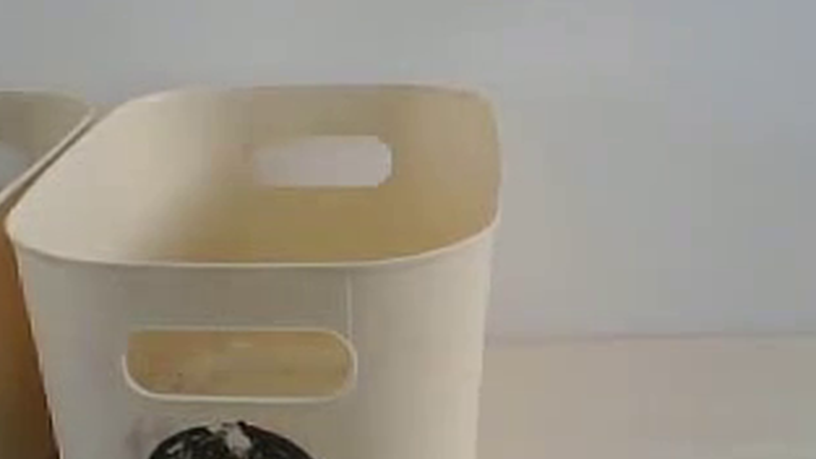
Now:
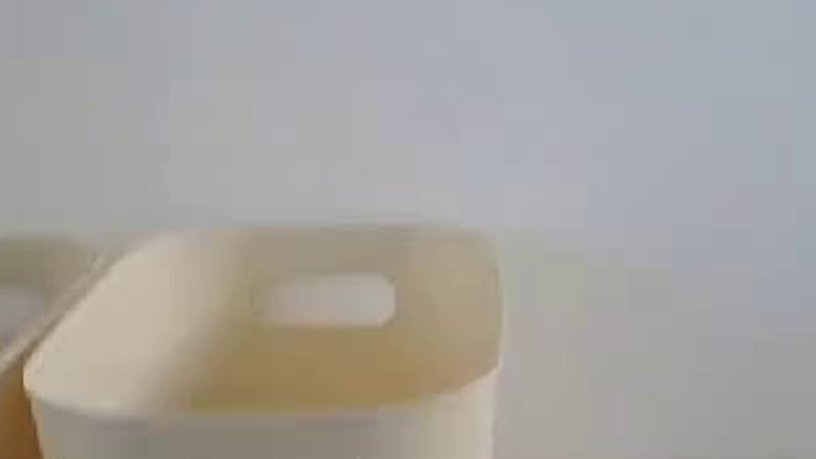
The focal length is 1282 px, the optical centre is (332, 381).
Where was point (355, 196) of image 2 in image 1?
[351, 53]
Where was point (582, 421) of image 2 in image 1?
[574, 292]
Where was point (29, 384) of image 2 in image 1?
[12, 234]
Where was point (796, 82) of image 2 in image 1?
out of view
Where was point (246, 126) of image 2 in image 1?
out of view
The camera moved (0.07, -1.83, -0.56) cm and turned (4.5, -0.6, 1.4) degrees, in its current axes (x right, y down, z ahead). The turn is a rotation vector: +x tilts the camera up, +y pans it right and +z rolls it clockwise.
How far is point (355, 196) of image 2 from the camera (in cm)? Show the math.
In image 1: (351, 53)
Lens distortion: small
Without the rotation = (351, 53) rotated by (-4.5, 0.6, -1.4) degrees = (357, 158)
Shift in y = 158 - 196 = -38 px
Pixels from centre = 158 - 381 = -223 px
Depth = (focal length * move down - pixels from centre * move ahead) / shift = (1282 * (-1.83) - (-223) * (-0.56)) / (-38) = (-2346.06 - 124.88) / (-38) = -2470.94 / (-38) = 65.0 cm
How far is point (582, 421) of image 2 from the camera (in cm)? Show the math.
In image 1: (574, 292)
Lens distortion: small
Without the rotation = (574, 292) rotated by (-4.5, 0.6, -1.4) degrees = (586, 387)
Shift in y = 387 - 421 = -34 px
Pixels from centre = 387 - 381 = 6 px
Depth = (focal length * move down - pixels from centre * move ahead) / shift = (1282 * (-1.83) - 6 * (-0.56)) / (-34) = (-2346.06 - (-3.36)) / (-34) = -2342.7 / (-34) = 68.9 cm
